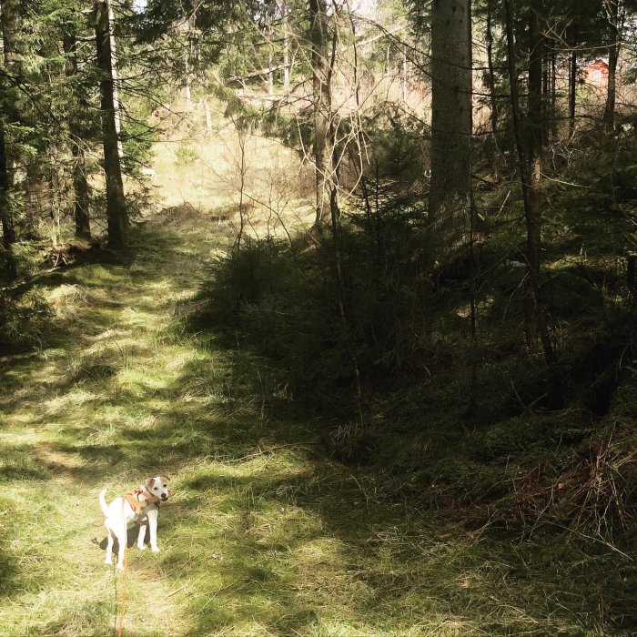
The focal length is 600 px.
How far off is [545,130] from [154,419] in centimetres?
490

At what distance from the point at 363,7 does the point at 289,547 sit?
5.31 m

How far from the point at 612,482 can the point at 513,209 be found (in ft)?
11.6

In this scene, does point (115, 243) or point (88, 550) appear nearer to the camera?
point (88, 550)

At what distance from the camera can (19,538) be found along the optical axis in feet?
13.3

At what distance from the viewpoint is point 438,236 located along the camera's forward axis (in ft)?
21.5

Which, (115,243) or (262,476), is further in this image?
(115,243)

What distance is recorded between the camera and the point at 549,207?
27.0 feet

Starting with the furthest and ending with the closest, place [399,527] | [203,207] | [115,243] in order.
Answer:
[203,207], [115,243], [399,527]

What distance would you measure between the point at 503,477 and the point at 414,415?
159 cm

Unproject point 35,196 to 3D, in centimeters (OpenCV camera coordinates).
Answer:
(-646, -280, 1378)

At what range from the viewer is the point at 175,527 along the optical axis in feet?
13.8

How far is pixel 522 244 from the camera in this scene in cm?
675

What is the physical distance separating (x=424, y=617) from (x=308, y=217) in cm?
1485

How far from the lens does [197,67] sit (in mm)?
14219

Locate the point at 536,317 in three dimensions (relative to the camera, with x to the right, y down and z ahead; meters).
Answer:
(2.07, -0.01, 5.72)

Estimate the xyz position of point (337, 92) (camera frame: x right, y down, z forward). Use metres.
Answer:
(0.20, -2.45, 6.53)

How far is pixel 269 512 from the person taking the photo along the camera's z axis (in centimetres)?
439

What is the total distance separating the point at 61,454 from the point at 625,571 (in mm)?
4851

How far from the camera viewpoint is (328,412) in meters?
6.33

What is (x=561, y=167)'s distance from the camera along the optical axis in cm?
761

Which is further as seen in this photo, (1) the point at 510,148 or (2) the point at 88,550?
(1) the point at 510,148

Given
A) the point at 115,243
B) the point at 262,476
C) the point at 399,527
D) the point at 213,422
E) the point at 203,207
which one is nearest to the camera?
the point at 399,527
